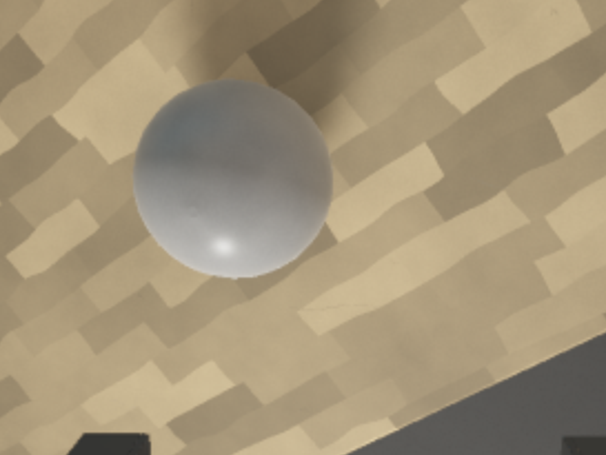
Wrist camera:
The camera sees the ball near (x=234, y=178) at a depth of 22.0 cm.
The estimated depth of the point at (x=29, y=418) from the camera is 37.3 cm.
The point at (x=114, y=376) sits 34.7 cm from the camera.
